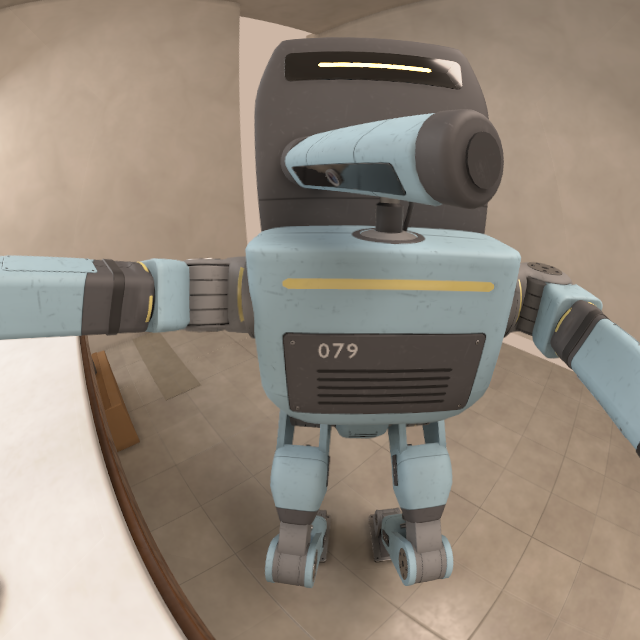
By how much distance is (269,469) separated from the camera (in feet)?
4.710

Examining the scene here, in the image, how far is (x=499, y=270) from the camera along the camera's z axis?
37.1cm

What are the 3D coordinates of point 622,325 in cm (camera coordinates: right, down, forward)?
(241.5, 4.4, 173.7)

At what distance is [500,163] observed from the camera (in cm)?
21.6

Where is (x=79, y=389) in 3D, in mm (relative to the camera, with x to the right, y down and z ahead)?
(-782, 226, 817)

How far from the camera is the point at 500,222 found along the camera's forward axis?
7.713ft

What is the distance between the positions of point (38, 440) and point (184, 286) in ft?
2.388

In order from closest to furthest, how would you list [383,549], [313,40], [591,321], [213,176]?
[591,321] < [313,40] < [383,549] < [213,176]

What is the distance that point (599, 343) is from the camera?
0.904ft

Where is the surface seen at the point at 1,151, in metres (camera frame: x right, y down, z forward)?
(-2.352, -1.244, 1.261)

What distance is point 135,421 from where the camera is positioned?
1.679 metres

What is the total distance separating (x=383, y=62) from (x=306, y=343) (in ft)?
1.627

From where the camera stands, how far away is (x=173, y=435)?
1607mm

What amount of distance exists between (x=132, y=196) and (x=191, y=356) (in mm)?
1422

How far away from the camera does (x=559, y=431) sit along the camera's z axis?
1.478 m

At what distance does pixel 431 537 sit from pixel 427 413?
1.401 feet

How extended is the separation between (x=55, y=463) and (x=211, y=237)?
8.447 feet

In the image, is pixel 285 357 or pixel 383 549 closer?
pixel 285 357

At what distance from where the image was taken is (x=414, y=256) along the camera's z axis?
1.210 feet

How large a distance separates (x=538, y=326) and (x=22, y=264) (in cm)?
68.4

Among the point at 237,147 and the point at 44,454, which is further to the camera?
the point at 237,147

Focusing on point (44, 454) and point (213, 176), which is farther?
point (213, 176)

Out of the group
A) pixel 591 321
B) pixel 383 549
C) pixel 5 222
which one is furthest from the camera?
pixel 5 222
